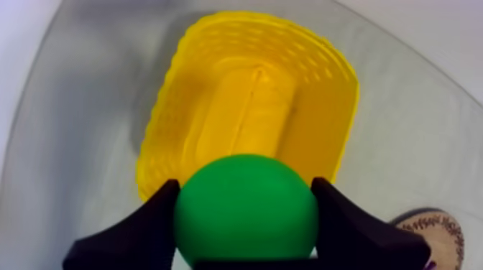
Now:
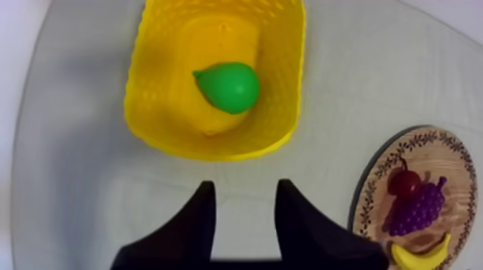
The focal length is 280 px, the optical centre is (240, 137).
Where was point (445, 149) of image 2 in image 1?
[443, 233]
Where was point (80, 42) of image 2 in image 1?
[96, 48]
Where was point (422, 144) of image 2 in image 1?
[424, 227]
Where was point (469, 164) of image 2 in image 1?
[461, 247]
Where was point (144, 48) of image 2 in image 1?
[169, 96]
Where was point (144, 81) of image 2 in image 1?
[163, 130]
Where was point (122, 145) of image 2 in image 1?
[126, 176]
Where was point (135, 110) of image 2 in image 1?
[148, 166]
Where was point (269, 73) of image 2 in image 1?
[298, 139]
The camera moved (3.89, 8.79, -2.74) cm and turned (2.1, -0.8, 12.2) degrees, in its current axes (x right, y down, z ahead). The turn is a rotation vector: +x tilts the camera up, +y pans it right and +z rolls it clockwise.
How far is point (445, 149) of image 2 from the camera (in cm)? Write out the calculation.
In image 1: (443, 233)
Lens distortion: too large to triangulate
Depth by eye ~ 41.9 cm
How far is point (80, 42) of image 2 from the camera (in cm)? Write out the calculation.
In image 1: (96, 48)
Lens distortion: too large to triangulate
Depth by eye ~ 38.8 cm
